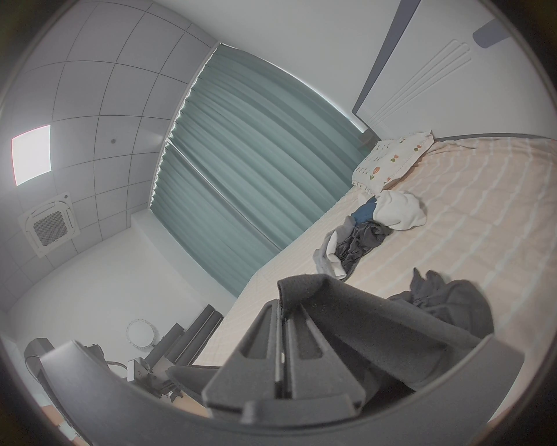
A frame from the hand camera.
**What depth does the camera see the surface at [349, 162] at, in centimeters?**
around 146.1 centimeters

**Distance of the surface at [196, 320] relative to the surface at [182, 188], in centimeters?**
around 225.4 centimeters

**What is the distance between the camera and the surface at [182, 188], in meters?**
around 2.217 meters

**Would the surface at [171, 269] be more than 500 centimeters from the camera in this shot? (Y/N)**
N

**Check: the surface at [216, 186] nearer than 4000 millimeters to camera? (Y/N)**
Y

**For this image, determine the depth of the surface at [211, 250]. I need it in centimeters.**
around 253.8 centimeters

